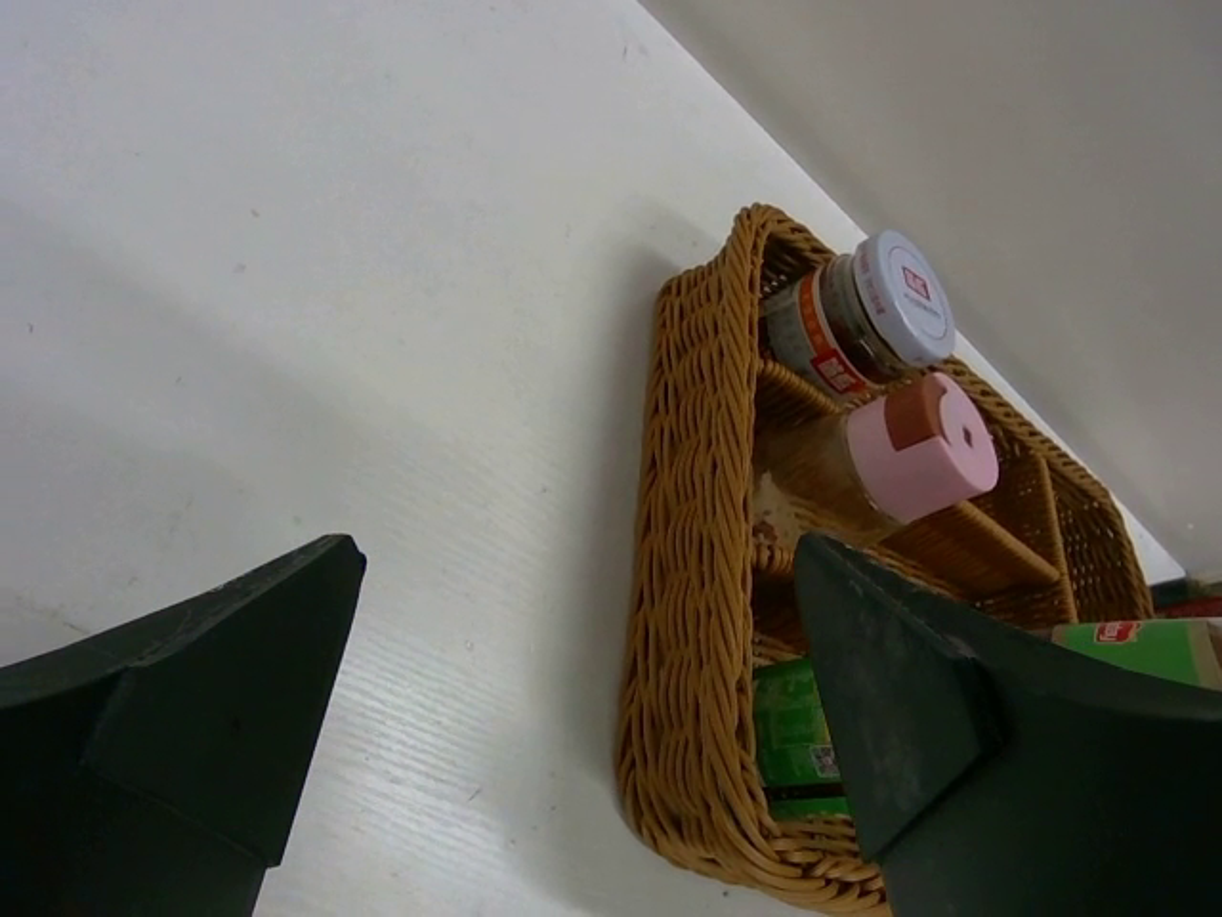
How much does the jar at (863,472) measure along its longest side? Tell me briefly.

That's around 77 mm.

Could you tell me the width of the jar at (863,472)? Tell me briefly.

I'd say 46 mm.

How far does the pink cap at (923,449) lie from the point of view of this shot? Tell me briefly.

Maybe 253 mm.

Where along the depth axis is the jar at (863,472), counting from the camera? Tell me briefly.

Estimated at 269 mm.

